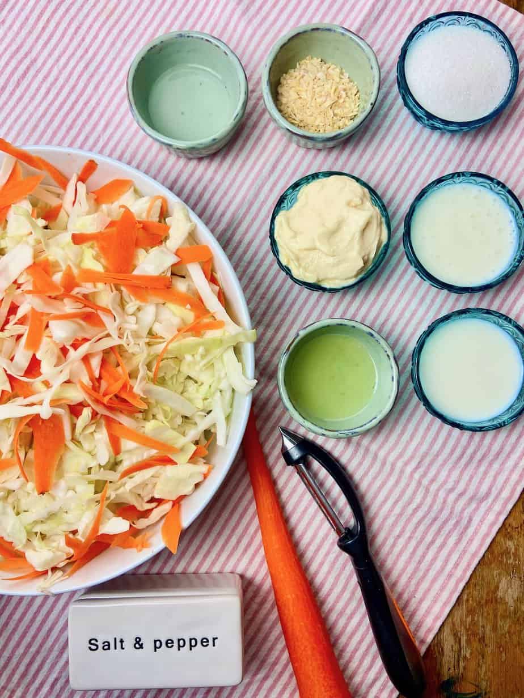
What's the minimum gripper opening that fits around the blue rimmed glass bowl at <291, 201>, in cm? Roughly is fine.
7 cm
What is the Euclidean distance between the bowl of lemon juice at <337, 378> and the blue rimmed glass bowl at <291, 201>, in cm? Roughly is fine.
11 cm
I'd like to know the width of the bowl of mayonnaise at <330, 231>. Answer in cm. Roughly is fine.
7 cm
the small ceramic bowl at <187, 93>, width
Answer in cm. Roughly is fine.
7 cm
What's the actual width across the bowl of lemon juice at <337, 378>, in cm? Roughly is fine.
8 cm
